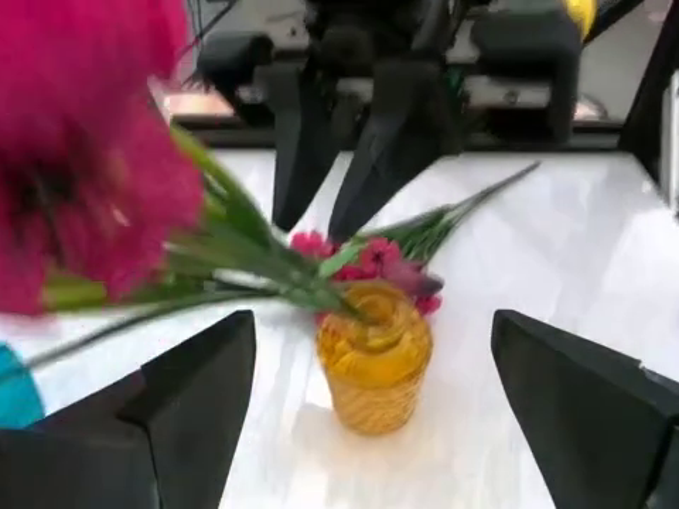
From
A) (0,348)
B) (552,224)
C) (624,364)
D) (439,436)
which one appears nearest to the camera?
(624,364)

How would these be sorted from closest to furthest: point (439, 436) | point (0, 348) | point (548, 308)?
point (0, 348) → point (439, 436) → point (548, 308)

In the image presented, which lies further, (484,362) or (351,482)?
(484,362)

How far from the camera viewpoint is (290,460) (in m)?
0.305

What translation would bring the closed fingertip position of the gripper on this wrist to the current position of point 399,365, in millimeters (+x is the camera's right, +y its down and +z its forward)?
(27, 44, 157)

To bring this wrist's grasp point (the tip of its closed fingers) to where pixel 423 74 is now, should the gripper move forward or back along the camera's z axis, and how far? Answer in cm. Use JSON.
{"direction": "forward", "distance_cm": 7.5}

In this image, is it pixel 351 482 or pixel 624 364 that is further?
pixel 351 482

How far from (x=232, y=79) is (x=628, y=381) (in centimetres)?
23.4

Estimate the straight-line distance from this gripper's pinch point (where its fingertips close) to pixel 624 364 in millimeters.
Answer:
51

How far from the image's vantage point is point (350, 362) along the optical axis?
0.882 ft

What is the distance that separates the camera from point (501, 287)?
0.414 meters

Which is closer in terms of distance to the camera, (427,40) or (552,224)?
(427,40)

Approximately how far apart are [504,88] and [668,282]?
1.066 ft

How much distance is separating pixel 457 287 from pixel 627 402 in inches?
14.07

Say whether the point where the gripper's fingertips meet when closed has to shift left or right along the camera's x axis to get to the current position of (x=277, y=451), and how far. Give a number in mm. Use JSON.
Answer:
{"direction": "left", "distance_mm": 50}

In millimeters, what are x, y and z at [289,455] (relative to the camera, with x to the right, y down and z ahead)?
(-34, 136, 307)

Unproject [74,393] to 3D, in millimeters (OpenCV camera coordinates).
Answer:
(-206, 108, 350)

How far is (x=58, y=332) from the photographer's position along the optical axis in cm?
39.5

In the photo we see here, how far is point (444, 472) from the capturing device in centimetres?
29.5

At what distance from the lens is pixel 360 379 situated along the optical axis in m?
0.268

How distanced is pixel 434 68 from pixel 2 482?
18.6 centimetres

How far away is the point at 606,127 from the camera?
1.913 ft

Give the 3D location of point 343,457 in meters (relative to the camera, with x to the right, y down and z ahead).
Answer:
(0.002, 0.136, 0.305)

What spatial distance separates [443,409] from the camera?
0.328 m

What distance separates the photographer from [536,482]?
288mm

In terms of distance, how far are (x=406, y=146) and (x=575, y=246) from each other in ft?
1.033

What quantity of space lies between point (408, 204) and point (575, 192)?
188 mm
